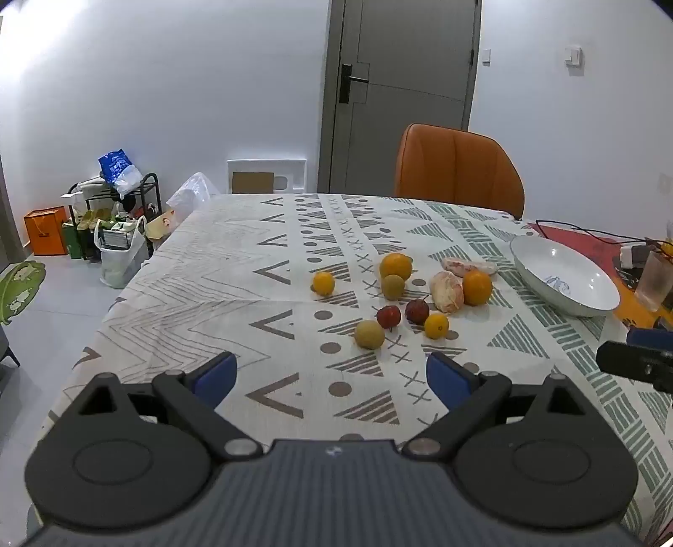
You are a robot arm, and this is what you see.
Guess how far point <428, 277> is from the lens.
Maybe 39.5 cm.

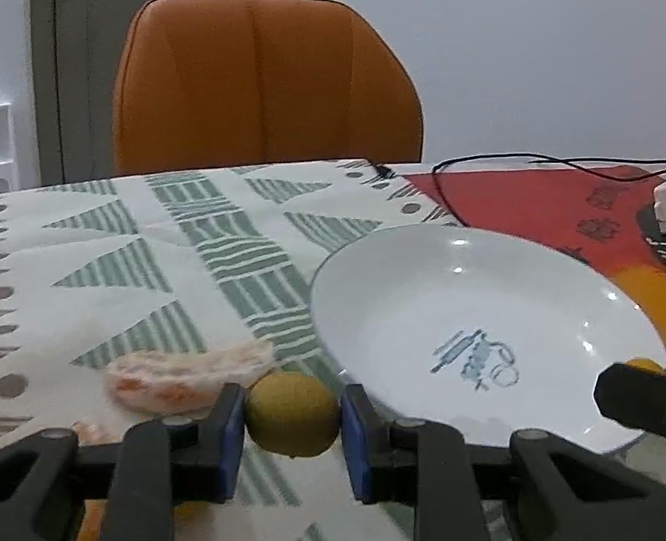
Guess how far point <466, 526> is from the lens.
Maybe 6.8 cm.

